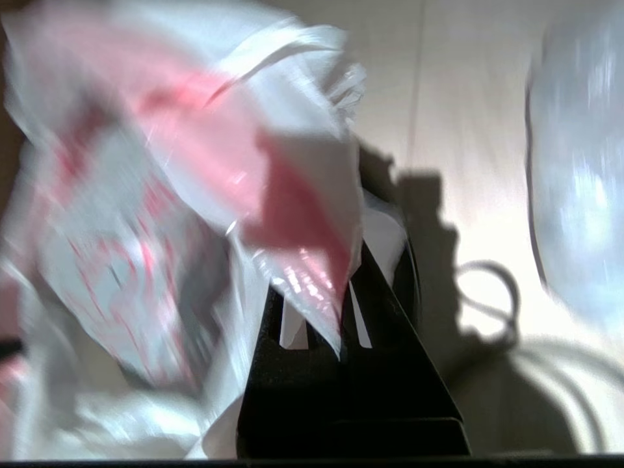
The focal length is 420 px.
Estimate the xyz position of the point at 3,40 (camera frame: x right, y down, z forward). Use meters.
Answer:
(-0.461, -0.289, 0.587)

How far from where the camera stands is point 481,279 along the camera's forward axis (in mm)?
491

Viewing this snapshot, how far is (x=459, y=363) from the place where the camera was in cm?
49.4

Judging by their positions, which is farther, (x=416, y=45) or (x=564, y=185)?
(x=416, y=45)

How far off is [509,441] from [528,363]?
92mm

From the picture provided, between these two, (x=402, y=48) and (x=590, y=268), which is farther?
(x=402, y=48)

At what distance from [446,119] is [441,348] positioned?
10.74 inches

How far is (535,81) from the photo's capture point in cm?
47.7

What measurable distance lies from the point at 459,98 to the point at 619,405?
37.7 cm

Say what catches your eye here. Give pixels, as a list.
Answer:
- bag (179,163)

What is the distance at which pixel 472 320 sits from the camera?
0.49m

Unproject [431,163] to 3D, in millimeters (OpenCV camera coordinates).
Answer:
(143, -85, 509)

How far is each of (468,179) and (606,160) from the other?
0.428 ft

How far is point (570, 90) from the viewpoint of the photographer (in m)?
0.44

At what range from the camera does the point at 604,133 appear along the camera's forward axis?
1.370 feet

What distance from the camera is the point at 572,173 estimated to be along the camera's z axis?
0.42 metres

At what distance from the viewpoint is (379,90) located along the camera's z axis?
52.7 centimetres
